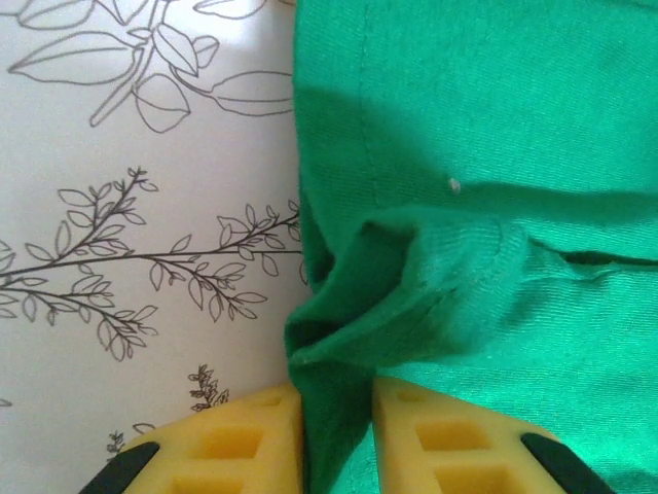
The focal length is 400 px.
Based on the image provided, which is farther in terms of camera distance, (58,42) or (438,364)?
(438,364)

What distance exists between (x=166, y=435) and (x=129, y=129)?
5.3cm

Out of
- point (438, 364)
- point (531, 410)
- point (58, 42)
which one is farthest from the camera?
point (531, 410)

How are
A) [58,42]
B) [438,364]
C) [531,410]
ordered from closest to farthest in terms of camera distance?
[58,42]
[438,364]
[531,410]

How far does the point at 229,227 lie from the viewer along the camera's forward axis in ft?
0.259

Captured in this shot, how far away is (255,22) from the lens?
7.4cm

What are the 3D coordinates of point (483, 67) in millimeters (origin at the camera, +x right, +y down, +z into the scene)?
(33, -40, 88)

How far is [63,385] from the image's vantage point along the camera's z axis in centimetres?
7.2

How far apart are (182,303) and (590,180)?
10.4cm

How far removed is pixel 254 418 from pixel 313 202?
0.041m

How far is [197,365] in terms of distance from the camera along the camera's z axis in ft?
0.266

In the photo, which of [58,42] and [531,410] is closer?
[58,42]

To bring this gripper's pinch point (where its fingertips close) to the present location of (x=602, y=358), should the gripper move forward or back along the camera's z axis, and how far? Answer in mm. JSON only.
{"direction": "forward", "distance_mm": 22}

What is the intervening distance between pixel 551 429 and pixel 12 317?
0.457ft

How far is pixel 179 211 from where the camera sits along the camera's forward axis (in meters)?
0.075

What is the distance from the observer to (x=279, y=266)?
8.4 cm

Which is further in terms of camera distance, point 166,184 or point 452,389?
point 452,389

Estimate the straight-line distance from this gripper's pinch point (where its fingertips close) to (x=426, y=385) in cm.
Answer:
2.1

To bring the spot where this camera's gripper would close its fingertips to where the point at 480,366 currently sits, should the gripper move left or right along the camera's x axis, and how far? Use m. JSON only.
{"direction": "right", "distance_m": 0.036}

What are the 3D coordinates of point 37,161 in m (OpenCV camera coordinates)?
(-0.048, -0.014, 0.065)

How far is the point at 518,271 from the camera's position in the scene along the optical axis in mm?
79

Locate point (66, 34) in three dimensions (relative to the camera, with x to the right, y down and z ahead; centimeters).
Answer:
(-4.3, -3.4, 6.3)

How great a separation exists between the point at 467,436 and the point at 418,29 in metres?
0.079

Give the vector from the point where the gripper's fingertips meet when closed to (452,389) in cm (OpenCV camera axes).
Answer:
(2.9, 0.2, 0.8)

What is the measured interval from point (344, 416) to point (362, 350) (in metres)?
0.020

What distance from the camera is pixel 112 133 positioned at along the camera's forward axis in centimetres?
6.8

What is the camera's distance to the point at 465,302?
0.235 ft
